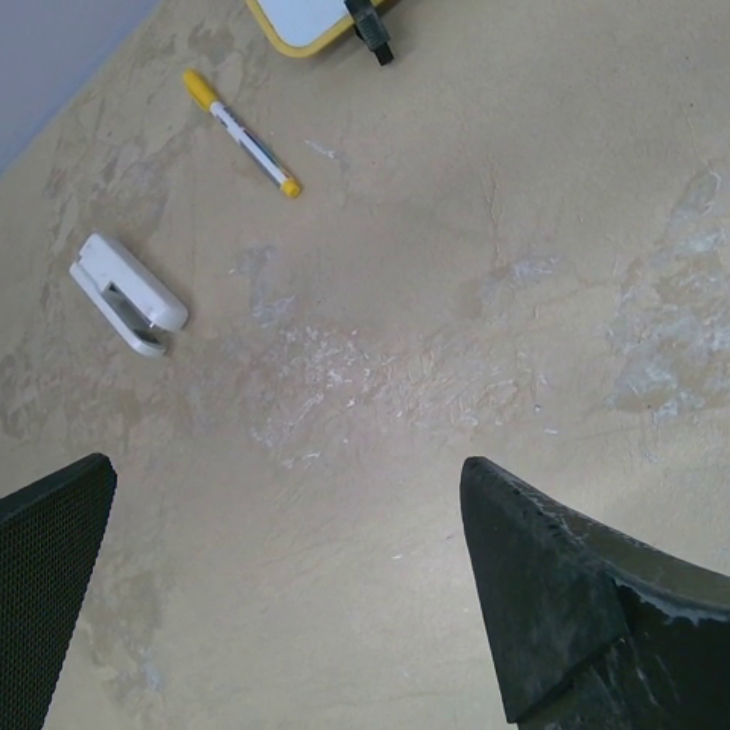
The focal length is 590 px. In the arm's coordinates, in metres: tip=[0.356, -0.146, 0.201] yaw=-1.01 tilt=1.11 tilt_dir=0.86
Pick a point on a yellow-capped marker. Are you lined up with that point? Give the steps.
Yellow-capped marker: pixel (198, 87)
Spot straight below the gripper: (475, 478)
Gap right in the image ~ -0.176 m
Gap up in the image ~ 0.273 m
Image right, in the arm's axes = (cos(yaw), sin(yaw)) = (cos(-1.01), sin(-1.01)) = (0.532, -0.847)
Image up, in the arm's axes = (-sin(yaw), cos(yaw)) = (0.847, 0.532)
Move = gap right * image right + gap up * image up = -0.176 * (0.532, -0.847) + 0.273 * (0.847, 0.532) = (0.138, 0.294) m
Goal = tip + move = (0.356, -0.146) + (0.138, 0.294) = (0.494, 0.148) m
Distance to move = sqrt(0.138**2 + 0.294**2) = 0.325 m
Lined up (within 0.02 m)? 0.325 >= 0.02, so no
